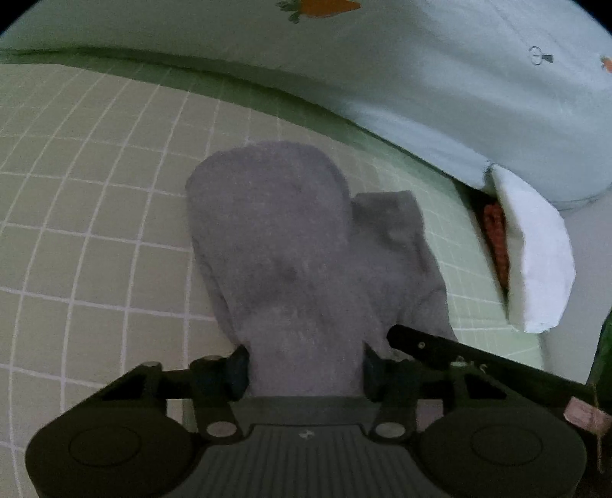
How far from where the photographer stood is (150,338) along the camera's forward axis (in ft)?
0.469

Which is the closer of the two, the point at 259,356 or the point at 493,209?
the point at 259,356

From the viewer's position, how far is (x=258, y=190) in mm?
175

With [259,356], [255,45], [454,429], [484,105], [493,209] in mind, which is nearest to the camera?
[454,429]

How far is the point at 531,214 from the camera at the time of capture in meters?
0.389

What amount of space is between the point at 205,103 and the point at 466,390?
1.054 feet

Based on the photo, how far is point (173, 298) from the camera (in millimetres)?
159

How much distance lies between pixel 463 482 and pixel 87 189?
0.790 feet

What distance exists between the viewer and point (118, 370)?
126 millimetres

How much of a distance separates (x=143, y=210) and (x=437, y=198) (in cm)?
42.0

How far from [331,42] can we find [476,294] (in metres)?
0.367

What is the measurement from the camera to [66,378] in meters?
0.107

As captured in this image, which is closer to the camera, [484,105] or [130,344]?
[130,344]

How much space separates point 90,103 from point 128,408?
0.932ft

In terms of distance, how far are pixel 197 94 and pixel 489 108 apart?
366mm

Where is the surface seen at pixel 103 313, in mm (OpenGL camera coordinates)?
(-112, -20, -134)

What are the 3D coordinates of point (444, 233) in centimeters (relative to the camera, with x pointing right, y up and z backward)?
(21.3, 6.6, -37.3)

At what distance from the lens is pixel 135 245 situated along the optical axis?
0.526 ft

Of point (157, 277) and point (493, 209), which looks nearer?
point (157, 277)

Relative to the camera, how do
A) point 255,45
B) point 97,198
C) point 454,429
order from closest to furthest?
point 454,429, point 97,198, point 255,45

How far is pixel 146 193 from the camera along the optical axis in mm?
178

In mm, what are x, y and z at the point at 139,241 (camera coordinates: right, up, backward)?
(-103, 24, -162)

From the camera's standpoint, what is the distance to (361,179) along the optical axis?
1.038 feet
